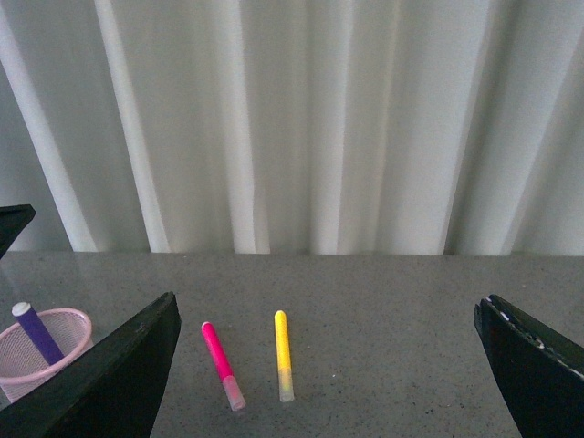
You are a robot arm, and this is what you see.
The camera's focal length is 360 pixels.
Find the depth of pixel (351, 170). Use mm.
580 millimetres
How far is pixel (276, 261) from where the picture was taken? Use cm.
62.7 centimetres
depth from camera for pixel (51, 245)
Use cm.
69.5 centimetres
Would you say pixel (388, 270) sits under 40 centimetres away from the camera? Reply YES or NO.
NO
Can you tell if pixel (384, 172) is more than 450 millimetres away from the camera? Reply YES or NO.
YES
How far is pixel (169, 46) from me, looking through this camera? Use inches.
20.0 inches
